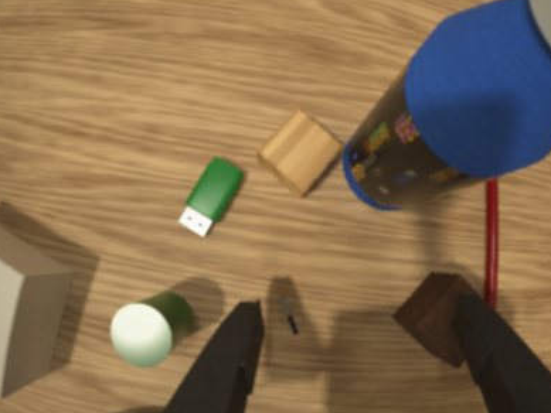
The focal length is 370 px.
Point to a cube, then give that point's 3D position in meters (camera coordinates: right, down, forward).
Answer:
[435, 316], at (0.070, 0.050, 0.150)

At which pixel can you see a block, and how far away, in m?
[298,152], 0.165 m

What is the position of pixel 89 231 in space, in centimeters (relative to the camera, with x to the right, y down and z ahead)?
(-10.0, 1.4, 18.2)

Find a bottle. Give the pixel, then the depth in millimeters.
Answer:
[502,82], 67 millimeters

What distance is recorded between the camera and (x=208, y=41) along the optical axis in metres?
0.197

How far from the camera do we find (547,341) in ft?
0.594

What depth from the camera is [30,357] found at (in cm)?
14.8

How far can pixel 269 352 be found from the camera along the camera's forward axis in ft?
0.584

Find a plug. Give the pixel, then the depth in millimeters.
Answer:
[211,195], 177 millimeters

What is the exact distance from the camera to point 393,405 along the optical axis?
0.175 m

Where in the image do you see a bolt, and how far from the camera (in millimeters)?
[289,314], 177 millimeters

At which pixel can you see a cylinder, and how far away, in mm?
[150, 328], 134 mm

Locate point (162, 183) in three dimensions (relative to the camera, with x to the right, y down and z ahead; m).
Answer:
(-0.059, -0.012, 0.187)

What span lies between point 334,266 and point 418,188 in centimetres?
7.0

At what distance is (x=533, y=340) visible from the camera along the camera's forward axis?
18.1 centimetres

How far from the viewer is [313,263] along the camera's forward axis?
0.184 m

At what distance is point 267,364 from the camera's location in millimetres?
177
